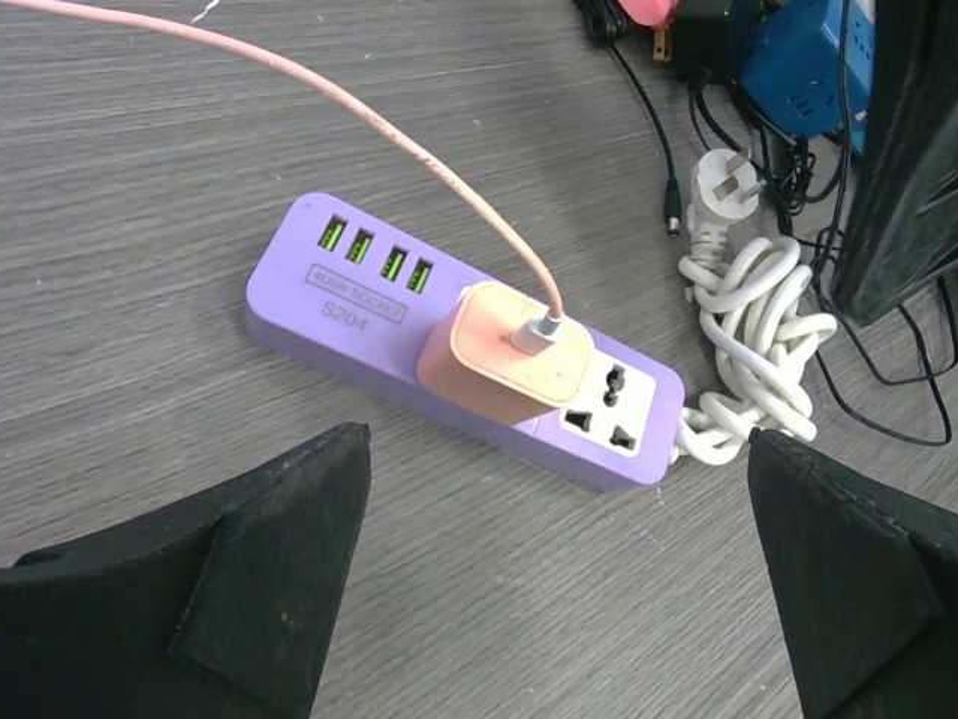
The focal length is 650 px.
Input: On which side of the black adapter, left or right as the camera sees it, should a brace go so it doesn't tip when the gripper pulls it sideways?
Output: left
Input: To stretch a string straight from the camera to one object, which needs the longer string, the black adapter or the orange plug?
Output: the black adapter
Input: For a time-of-flight sensor at the lens, would the purple power strip or the black adapter return its echo later? Answer the purple power strip or the black adapter.
Output: the black adapter
Input: To drag the black adapter away from the purple power strip, should I pull it rightward in the picture?
Output: yes
Input: Suppose something hits the purple power strip on the side opposite the orange plug. Does the purple power strip move left or right in the image?
Output: right
